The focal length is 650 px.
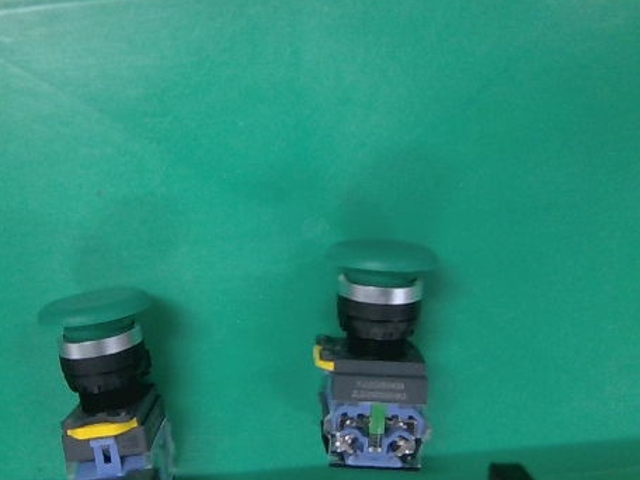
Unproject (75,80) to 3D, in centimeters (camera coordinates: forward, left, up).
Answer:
(23.4, 8.9, 5.8)

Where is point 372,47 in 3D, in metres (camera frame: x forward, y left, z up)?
(0.239, -0.019, 0.069)

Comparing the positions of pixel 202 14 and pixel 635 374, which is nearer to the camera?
pixel 202 14

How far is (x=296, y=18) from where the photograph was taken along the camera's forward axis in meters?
0.236

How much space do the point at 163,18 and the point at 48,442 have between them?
16.8 cm

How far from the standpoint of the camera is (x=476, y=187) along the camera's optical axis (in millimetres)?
247

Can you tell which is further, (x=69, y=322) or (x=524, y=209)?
(x=524, y=209)

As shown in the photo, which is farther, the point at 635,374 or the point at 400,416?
the point at 635,374

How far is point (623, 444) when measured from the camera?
10.22 inches

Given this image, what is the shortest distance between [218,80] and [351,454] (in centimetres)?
14.2

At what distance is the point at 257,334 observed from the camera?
24.9 cm

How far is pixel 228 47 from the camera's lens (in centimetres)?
23.6

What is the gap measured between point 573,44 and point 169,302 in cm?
17.6

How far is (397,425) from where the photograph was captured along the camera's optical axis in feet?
0.753

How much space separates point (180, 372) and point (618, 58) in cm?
19.9

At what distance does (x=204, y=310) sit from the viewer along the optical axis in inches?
9.70

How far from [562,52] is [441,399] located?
0.446ft

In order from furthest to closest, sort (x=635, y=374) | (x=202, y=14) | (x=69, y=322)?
(x=635, y=374)
(x=202, y=14)
(x=69, y=322)

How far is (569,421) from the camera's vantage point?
258mm

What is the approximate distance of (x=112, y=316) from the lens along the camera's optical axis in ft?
0.717

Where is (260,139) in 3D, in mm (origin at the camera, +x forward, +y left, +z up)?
(240, 22, 37)

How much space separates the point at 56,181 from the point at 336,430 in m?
0.136

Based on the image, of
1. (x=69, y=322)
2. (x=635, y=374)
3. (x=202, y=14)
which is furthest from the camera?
(x=635, y=374)
